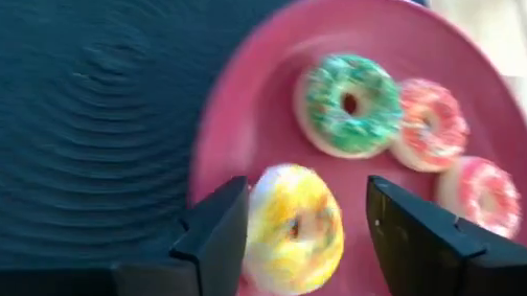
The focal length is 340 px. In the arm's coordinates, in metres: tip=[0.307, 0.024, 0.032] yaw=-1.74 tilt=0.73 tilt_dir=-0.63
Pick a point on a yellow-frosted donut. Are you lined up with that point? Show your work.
Yellow-frosted donut: at (295, 224)
Going straight down, the gripper lands at: (311, 188)
Error right in the image ≈ -0.006 m
Error up in the image ≈ -0.011 m
Image right, in the arm's axes = (cos(yaw), sin(yaw)) = (cos(-1.74), sin(-1.74)) = (-0.168, -0.986)
Image up, in the arm's axes = (-sin(yaw), cos(yaw)) = (0.986, -0.168)
Move = error right · image right + error up · image up = -0.006 · (-0.168, -0.986) + (-0.011) · (0.986, -0.168) = (-0.010, 0.008) m
New position = tip + move = (0.307, 0.024) + (-0.010, 0.008) = (0.297, 0.032) m
Distance to move = √((-0.010)² + 0.008²) = 0.013 m
Lined up (within 0.02 m)? 0.013 < 0.02, so yes
